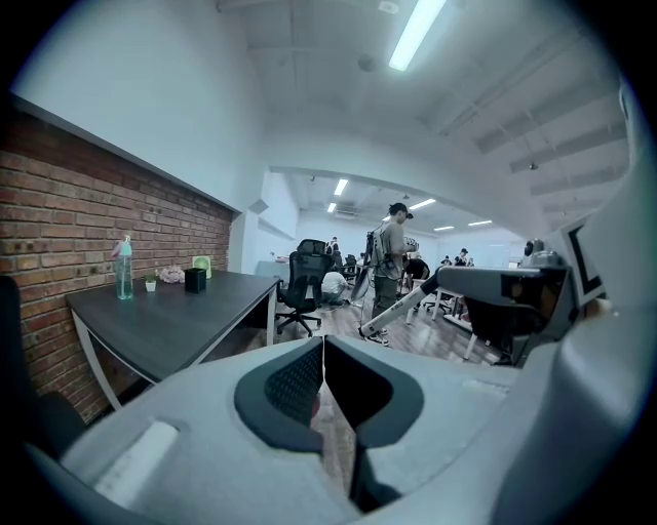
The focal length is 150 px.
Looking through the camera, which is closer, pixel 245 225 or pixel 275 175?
pixel 245 225

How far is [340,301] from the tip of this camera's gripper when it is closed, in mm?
3064

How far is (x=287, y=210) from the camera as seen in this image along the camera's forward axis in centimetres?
437.7

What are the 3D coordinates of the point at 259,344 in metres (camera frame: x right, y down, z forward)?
(-0.716, 0.918, 1.497)

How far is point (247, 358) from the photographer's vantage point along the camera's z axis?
0.073 m

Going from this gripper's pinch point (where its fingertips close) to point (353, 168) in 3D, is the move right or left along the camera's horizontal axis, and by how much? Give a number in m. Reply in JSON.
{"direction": "right", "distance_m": 0.392}

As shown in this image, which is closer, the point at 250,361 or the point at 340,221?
the point at 250,361

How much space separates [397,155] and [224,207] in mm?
2525

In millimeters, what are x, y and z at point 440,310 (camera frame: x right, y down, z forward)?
(2726, 1184, 3062)

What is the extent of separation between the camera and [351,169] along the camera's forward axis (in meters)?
1.962

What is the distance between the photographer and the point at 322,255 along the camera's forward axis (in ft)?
5.677

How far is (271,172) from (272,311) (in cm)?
189.1

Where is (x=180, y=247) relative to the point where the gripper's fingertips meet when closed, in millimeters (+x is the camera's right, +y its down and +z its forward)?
(-1186, -155, 880)

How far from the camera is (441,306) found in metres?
2.924

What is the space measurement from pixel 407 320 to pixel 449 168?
279.2 cm

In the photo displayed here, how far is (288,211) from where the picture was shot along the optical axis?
4524 millimetres

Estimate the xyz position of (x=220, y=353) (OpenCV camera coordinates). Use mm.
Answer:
(-1009, 902, 1196)

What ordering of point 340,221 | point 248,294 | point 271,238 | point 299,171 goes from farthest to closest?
point 340,221, point 271,238, point 299,171, point 248,294

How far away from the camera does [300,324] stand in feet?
6.757

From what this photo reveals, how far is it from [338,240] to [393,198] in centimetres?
227.8

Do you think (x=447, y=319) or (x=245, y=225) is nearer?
(x=245, y=225)

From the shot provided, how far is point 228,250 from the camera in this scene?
70.56 inches

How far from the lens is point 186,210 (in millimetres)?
998

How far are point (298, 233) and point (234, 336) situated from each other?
159.70 inches

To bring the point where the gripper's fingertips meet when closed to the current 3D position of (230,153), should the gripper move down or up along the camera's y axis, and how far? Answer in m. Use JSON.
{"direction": "up", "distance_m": 1.138}

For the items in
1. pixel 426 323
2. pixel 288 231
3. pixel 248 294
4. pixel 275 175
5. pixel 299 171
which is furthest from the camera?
pixel 288 231

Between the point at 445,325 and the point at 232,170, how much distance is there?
3934mm
